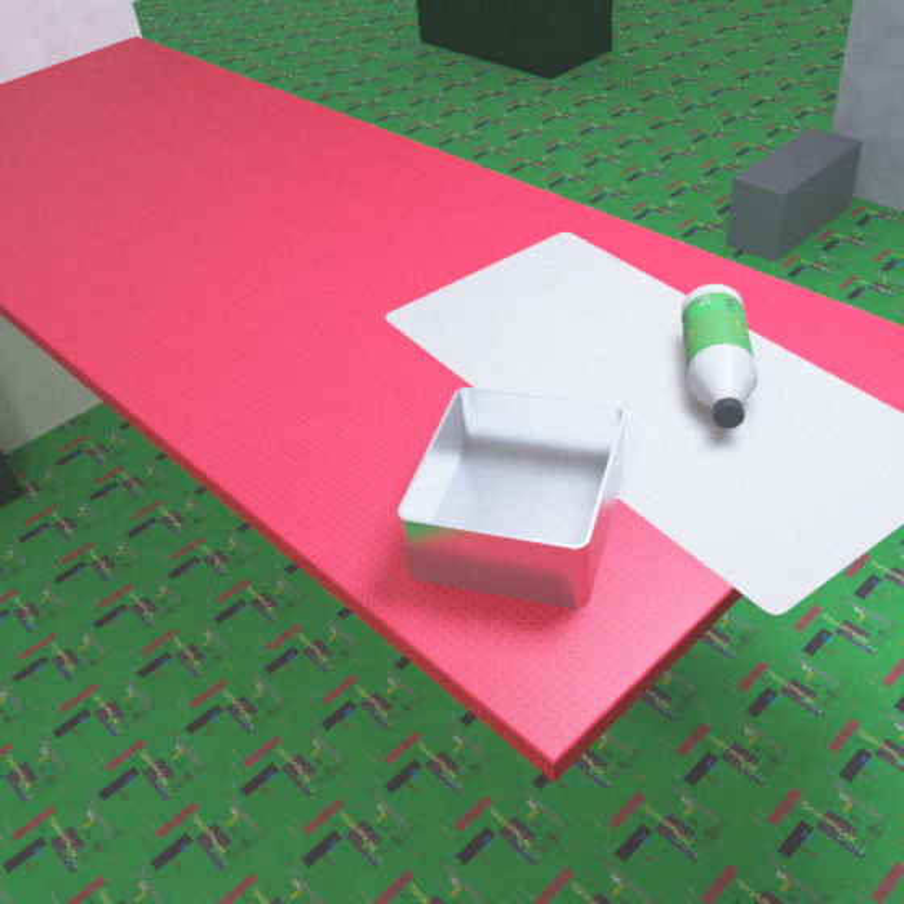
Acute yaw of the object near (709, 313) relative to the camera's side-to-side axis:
84 deg
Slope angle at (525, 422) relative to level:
90 deg
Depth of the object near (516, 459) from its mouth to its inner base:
74 millimeters
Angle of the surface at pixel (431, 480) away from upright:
0 deg
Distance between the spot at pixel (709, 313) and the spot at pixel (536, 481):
268 millimeters
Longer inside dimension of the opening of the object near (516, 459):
180 millimeters
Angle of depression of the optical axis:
41 deg
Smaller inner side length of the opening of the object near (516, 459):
160 millimeters
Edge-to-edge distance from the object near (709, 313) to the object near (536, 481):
97 millimeters
